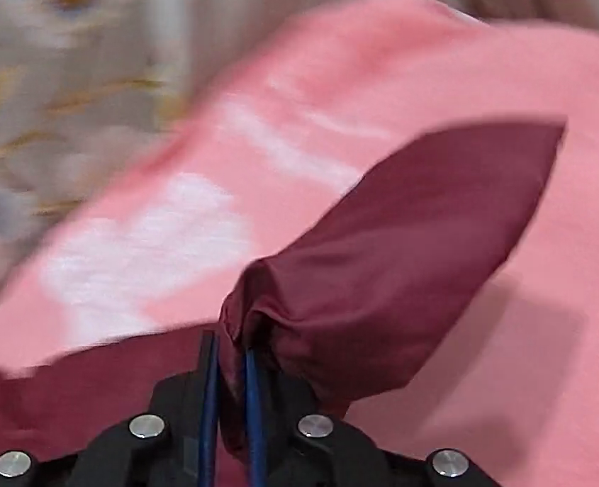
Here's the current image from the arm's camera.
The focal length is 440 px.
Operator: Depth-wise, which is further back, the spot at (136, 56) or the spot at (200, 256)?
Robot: spot at (136, 56)
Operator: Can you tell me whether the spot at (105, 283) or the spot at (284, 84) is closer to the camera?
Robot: spot at (105, 283)
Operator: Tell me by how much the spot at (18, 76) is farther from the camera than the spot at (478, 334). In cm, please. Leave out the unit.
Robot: 15
